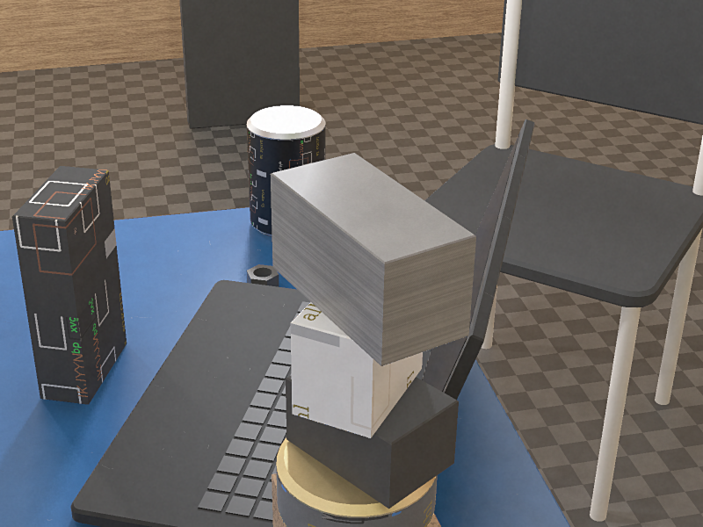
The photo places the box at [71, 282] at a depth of 31.8 in.
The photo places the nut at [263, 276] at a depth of 40.2 in.
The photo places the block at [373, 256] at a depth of 18.9 in.
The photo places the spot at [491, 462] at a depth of 31.9 in.
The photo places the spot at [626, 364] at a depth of 70.1 in.
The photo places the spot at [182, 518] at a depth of 29.1 in.
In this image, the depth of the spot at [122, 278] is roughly 40.3 in.
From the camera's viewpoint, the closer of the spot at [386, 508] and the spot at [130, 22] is the spot at [386, 508].
